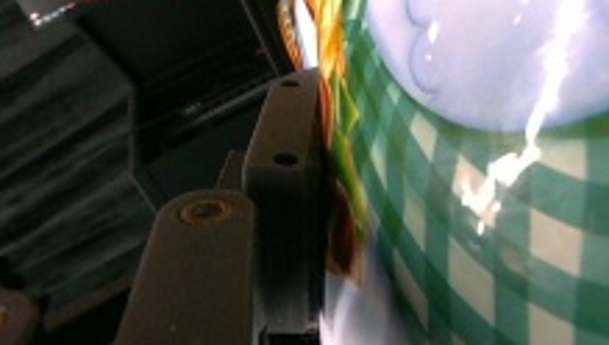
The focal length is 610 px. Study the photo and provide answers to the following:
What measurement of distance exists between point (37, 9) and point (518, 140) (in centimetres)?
177.1

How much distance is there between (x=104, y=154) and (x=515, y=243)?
2.368m

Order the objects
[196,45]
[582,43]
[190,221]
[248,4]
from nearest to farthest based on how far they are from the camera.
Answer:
[582,43] < [190,221] < [248,4] < [196,45]

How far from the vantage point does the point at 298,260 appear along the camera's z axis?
0.311ft

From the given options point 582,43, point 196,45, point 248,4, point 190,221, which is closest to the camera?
point 582,43

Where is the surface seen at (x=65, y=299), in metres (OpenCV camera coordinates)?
(-0.942, 0.498, 2.567)

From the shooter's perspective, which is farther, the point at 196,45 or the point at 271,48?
the point at 196,45

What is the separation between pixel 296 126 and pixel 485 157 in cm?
4.0

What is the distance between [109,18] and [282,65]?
2.349 feet

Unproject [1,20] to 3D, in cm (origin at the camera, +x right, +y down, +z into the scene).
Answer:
(-98.3, -49.9, 204.6)

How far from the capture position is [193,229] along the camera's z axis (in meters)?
0.078

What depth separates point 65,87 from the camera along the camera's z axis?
2.176m

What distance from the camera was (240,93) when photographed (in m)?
2.094

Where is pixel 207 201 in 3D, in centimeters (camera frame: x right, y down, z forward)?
(-1.3, 0.4, 8.4)

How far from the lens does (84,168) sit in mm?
2325

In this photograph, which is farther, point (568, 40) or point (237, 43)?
point (237, 43)

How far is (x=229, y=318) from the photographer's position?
0.066 metres

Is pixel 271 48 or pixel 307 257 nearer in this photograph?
pixel 307 257

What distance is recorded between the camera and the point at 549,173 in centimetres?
6.3

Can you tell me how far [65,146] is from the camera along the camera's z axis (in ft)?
7.458

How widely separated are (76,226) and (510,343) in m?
2.529

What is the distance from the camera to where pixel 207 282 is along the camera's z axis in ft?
0.231
